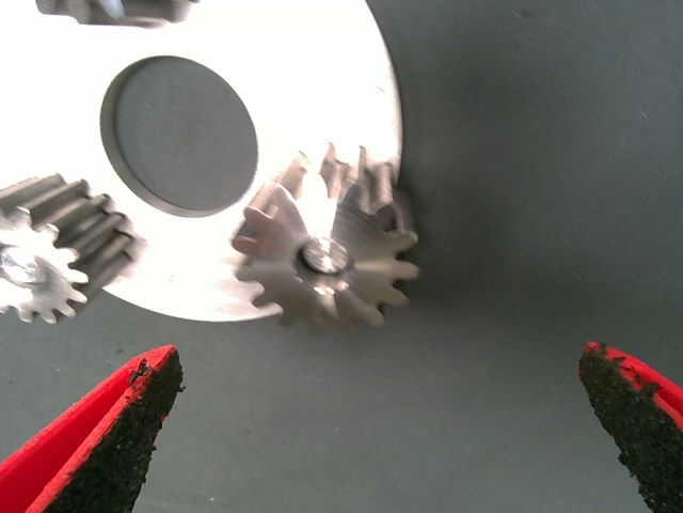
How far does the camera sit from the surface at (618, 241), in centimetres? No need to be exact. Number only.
14

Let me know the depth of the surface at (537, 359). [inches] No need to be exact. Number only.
7

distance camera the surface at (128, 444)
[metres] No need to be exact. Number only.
0.07

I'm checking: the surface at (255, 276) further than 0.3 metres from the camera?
no

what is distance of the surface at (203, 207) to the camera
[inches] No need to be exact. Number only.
6

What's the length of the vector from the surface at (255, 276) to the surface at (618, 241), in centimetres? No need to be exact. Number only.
13

